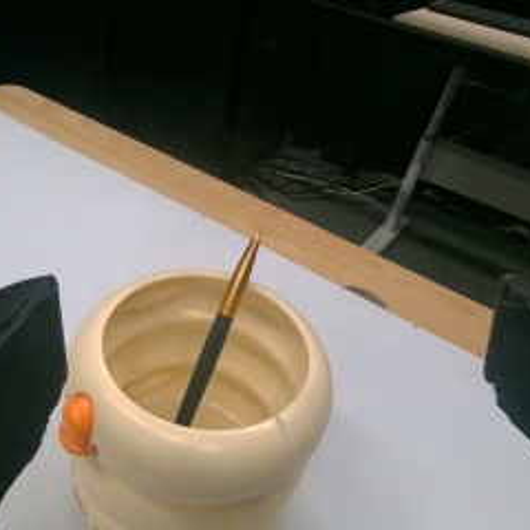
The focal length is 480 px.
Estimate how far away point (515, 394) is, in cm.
8.5
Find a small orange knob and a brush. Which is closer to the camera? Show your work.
Small orange knob: pixel (76, 425), depth ≈ 15.7 cm
Brush: pixel (217, 336), depth ≈ 20.1 cm
Compare the depths: 15.7 < 20.1
Closer to the camera: small orange knob
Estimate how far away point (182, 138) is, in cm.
160.6
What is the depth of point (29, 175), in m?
0.422
